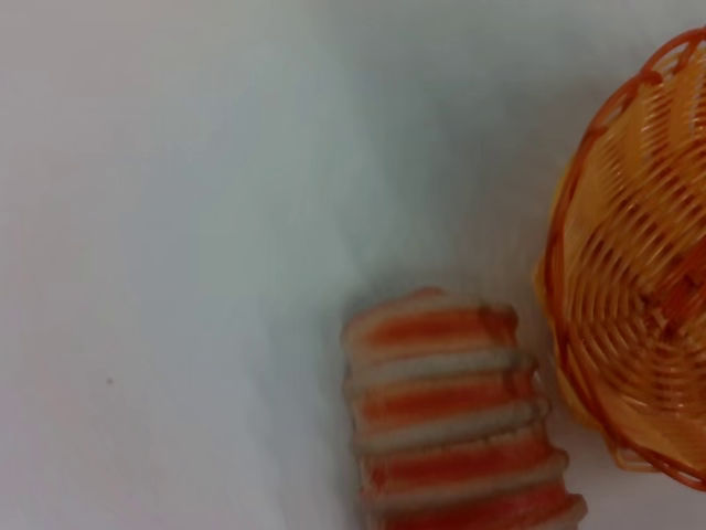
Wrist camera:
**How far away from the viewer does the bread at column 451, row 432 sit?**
roughly 17.7 cm

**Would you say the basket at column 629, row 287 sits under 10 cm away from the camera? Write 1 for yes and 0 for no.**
0

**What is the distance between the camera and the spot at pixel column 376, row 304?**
roughly 22.0 cm

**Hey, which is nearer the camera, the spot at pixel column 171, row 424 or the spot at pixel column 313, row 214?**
the spot at pixel column 171, row 424

